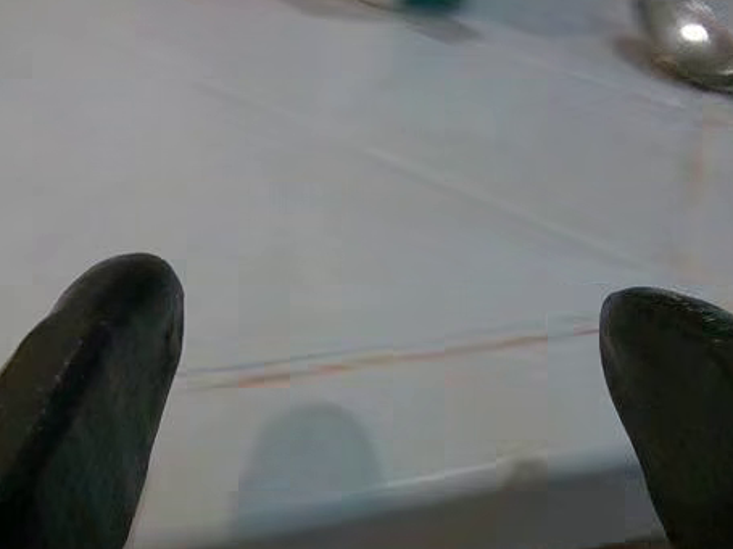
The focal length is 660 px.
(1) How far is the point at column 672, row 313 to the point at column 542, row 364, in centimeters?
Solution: Somewhere around 6.2 centimeters.
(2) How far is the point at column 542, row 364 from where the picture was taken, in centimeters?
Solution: I'd estimate 14.7 centimeters.
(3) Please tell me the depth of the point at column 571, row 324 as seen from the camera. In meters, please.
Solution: Roughly 0.158 meters from the viewpoint.
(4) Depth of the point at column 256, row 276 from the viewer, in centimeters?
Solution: Approximately 16.3 centimeters.
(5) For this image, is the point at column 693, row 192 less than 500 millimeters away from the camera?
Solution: yes
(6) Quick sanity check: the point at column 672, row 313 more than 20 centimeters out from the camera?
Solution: no
